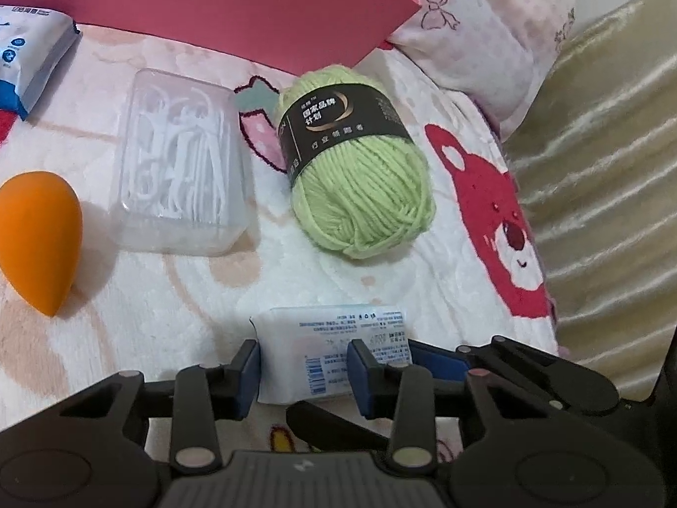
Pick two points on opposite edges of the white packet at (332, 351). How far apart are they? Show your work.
Physical size ≈ 3.8 cm
Opposite edges: (328, 306), (336, 395)
Size in pixels = sqrt((336 - 328)^2 + (395 - 306)^2) = 89 px
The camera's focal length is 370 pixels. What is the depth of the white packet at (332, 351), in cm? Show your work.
Depth = focal length * physical size / size in pixels = 370 * 3.8 / 89 = 15.8 cm
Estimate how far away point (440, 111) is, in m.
0.39
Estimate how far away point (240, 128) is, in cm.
21.4
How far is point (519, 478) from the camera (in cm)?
4.8
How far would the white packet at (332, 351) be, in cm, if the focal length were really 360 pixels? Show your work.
Depth = focal length * physical size / size in pixels = 360 * 3.8 / 89 = 15.4 cm
